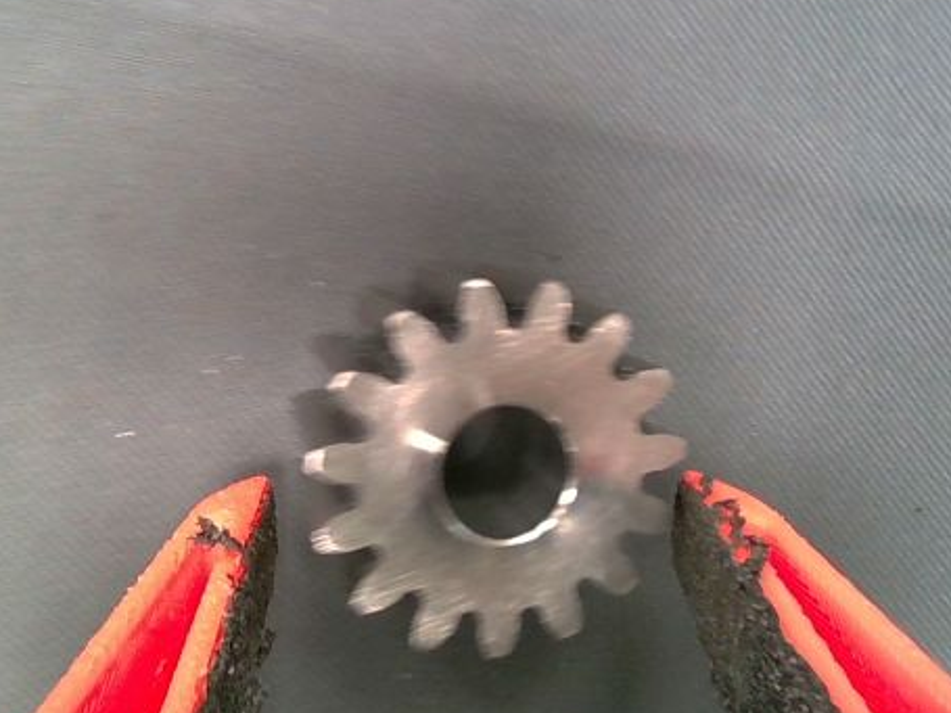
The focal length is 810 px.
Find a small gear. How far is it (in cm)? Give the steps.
Pixel: (531, 366)
Endpoints: (330, 390), (626, 532)
Span in the image = sqrt((626 - 330)**2 + (532 - 390)**2) = 328 px
Actual span ~ 3.8 cm
Distance = focal length * actual span / span in the image = 810 * 3.8 / 328 = 9.4 cm
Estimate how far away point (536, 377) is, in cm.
9.1
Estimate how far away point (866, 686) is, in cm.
6.6
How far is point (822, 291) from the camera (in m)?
0.128
